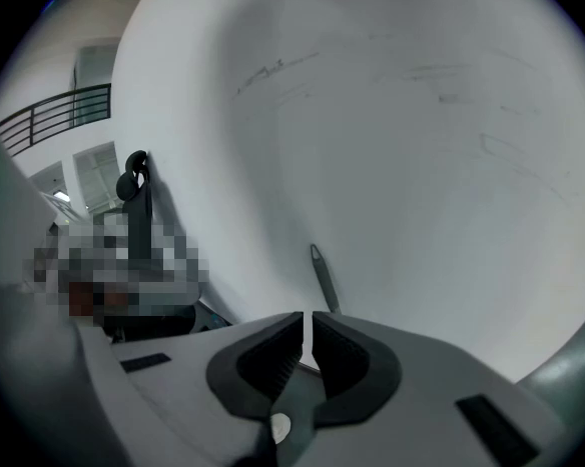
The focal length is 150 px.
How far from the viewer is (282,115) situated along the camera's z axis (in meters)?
0.168

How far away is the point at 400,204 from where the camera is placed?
143 mm

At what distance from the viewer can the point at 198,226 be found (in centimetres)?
43.9

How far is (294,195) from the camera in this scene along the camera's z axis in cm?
21.4

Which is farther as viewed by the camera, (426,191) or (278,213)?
(278,213)

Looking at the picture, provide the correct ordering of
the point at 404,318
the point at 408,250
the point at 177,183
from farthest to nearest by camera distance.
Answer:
1. the point at 177,183
2. the point at 404,318
3. the point at 408,250

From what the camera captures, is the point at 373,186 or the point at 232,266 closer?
the point at 373,186

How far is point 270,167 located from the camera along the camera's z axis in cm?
21.4

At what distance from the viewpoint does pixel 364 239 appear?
0.606ft

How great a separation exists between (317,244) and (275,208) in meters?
0.088

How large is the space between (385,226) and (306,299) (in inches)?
8.93

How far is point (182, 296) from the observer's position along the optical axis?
13.3 cm

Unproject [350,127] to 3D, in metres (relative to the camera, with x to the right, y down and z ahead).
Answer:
(0.060, -0.115, 0.137)

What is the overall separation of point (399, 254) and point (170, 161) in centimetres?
61.9

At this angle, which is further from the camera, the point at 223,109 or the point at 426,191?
the point at 223,109

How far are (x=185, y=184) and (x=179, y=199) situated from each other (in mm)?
98

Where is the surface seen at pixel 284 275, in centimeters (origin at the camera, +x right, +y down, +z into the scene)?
(-1.6, 8.8, 31.1)

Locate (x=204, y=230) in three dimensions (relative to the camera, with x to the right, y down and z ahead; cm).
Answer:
(-26.5, -0.9, 42.6)

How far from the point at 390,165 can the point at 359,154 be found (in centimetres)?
3.5

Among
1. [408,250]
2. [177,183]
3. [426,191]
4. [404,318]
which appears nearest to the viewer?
[426,191]

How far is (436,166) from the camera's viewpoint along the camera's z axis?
0.106 metres

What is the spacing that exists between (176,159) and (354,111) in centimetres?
46.8

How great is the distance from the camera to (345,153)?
0.501 ft
